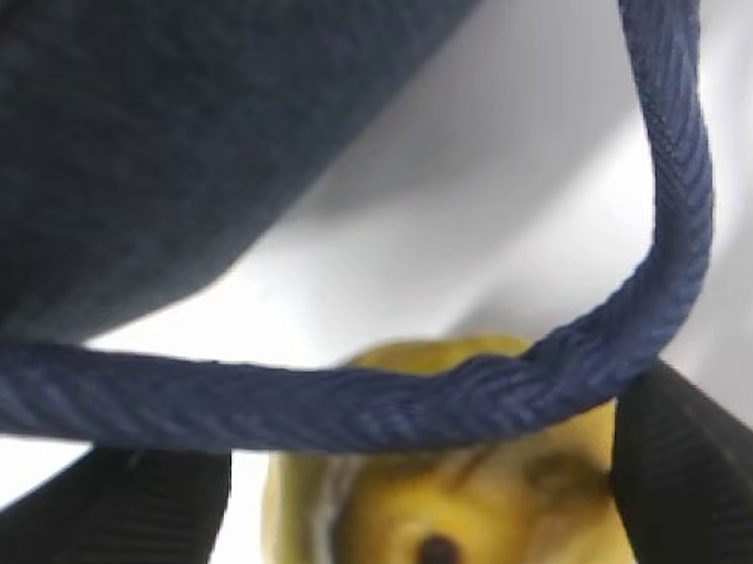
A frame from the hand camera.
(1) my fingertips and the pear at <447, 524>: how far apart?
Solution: About 2.2 centimetres
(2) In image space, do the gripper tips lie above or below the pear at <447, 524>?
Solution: Above
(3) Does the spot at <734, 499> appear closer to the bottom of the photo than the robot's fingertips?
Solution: Yes
